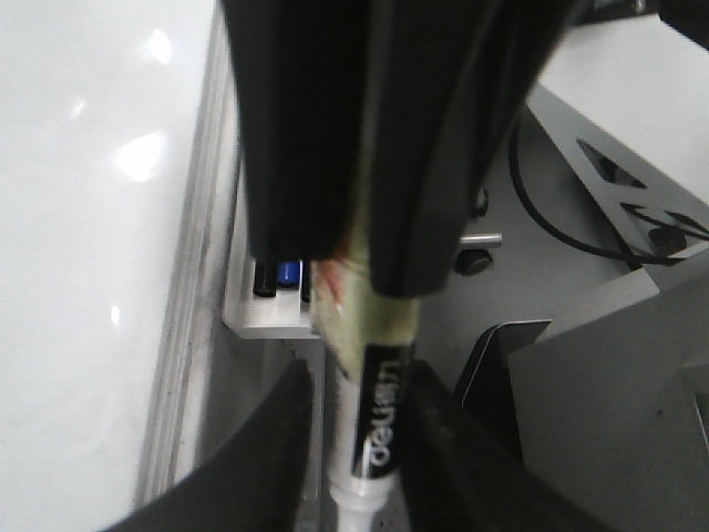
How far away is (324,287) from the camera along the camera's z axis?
9.3cm

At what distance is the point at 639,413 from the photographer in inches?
21.13

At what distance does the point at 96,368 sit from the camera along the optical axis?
18.9 cm

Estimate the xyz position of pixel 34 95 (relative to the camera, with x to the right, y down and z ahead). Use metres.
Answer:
(-0.121, -0.056, 0.209)

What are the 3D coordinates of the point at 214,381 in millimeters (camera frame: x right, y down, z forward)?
(-52, 51, 204)

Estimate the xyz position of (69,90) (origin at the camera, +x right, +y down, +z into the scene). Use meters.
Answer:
(-0.113, -0.061, 0.218)

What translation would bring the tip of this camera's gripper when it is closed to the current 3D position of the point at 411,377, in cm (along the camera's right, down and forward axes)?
(1.0, -0.9, -1.9)

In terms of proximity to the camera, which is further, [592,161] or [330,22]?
[592,161]

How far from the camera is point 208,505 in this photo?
6.4 centimetres

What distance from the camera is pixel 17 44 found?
21.1 cm

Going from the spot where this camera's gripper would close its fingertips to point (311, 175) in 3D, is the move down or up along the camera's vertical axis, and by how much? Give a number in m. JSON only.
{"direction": "up", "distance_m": 0.045}

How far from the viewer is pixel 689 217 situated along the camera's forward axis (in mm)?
401

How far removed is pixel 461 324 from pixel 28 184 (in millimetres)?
984

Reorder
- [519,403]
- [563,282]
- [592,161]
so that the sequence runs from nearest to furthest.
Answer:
1. [592,161]
2. [519,403]
3. [563,282]

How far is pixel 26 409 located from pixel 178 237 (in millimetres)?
78

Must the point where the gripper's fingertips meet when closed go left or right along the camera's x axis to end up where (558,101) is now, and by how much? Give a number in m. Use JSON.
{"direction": "right", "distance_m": 0.145}

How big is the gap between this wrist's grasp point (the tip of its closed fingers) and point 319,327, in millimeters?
27

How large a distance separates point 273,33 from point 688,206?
395 mm

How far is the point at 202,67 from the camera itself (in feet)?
0.843

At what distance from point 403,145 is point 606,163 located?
0.371 meters

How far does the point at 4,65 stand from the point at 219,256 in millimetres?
106

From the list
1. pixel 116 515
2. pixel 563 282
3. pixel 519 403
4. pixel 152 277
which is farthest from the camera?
pixel 563 282

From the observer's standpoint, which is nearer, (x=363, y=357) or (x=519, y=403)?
(x=363, y=357)

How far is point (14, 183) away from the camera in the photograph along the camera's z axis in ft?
0.637

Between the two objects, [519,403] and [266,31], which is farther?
[519,403]

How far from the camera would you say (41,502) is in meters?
0.168

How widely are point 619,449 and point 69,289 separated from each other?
1.866ft
